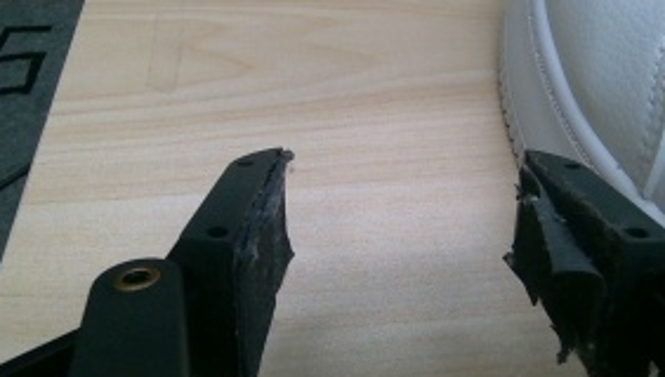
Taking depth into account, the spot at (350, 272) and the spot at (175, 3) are 12.3 centimetres apart.
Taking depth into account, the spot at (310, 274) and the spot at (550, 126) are 7.3 centimetres apart.
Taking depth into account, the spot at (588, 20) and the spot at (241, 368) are 11.1 centimetres apart.
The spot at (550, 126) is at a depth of 13.0 centimetres.
